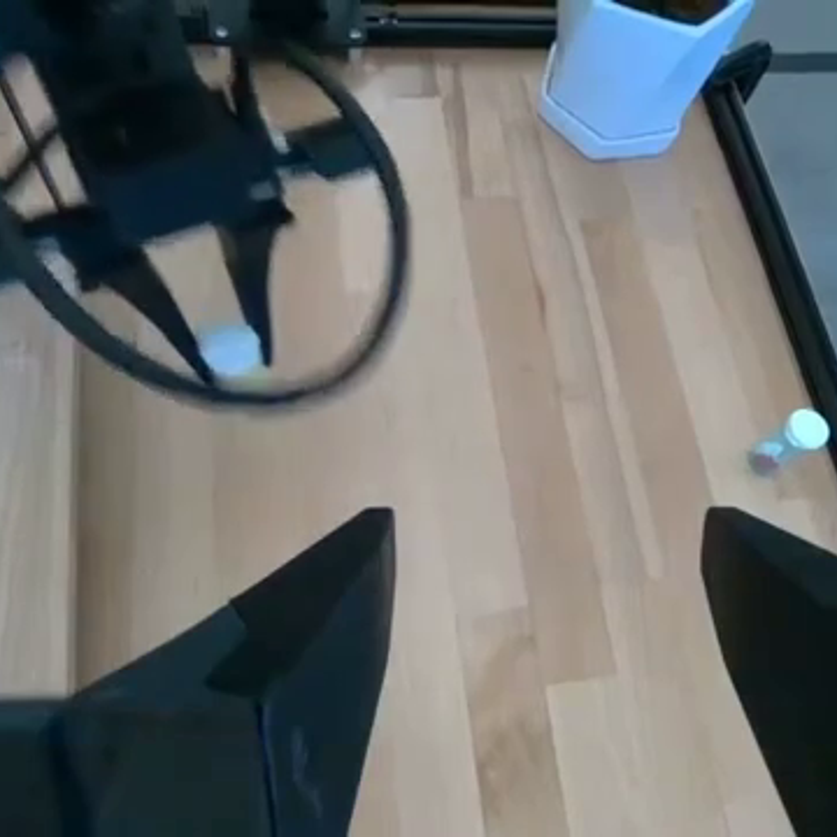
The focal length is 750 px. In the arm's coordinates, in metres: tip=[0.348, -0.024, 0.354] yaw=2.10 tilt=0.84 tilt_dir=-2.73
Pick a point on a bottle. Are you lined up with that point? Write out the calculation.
Bottle: at (800, 438)
Spot straight below the gripper: (404, 730)
Gap right in the picture ≈ 0.242 m
Gap up in the picture ≈ 0.170 m
Picture right, in the arm's axes = (cos(yaw), sin(yaw)) = (cos(2.10), sin(2.10)) = (-0.505, 0.863)
Picture up, in the arm's axes = (-sin(yaw), cos(yaw)) = (-0.863, -0.505)
Move = gap right × picture right + gap up × picture up = 0.242 × (-0.505, 0.863) + 0.170 × (-0.863, -0.505) = (-0.269, 0.123) m
Target = tip + move = (0.348, -0.024) + (-0.269, 0.123) = (0.079, 0.099) m
Length of the move = √((-0.269)² + 0.123²) = 0.296 m
Lined up (within 0.02 m)? 0.296 ≥ 0.02, so no
